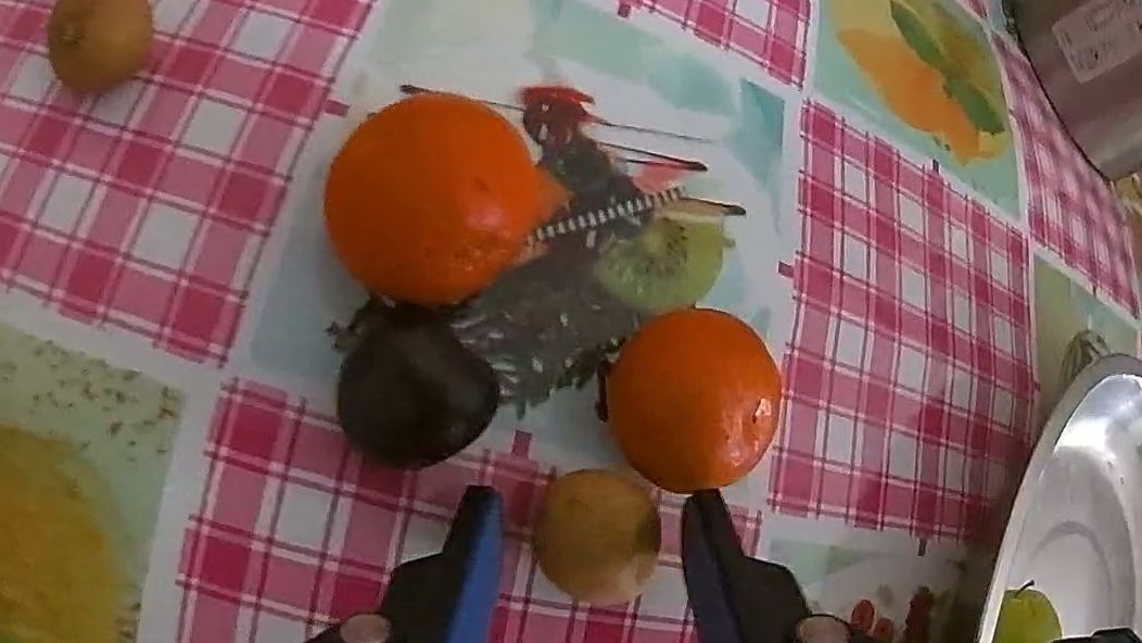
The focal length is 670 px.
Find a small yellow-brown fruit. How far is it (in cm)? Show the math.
Location: (597, 536)
Edges: (531, 537), (661, 537)
Size in pixels = 661 − 531 = 130 px
True size ≈ 2.4 cm
Distance from the camera = focal length × true size / size in pixels = 670 × 2.4 / 130 = 12.4 cm
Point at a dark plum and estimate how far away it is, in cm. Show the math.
Location: (418, 398)
Edges: (340, 366), (493, 417)
Size in pixels = √((493 − 340)² + (417 − 366)²) = 161 px
True size ≈ 2.8 cm
Distance from the camera = focal length × true size / size in pixels = 670 × 2.8 / 161 = 11.7 cm
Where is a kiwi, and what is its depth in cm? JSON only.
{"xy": [100, 34], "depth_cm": 9.6}
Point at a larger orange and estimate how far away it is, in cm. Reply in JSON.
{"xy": [429, 197], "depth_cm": 10.4}
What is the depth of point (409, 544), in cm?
12.0
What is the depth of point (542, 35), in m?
0.16
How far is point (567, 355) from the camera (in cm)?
14.2
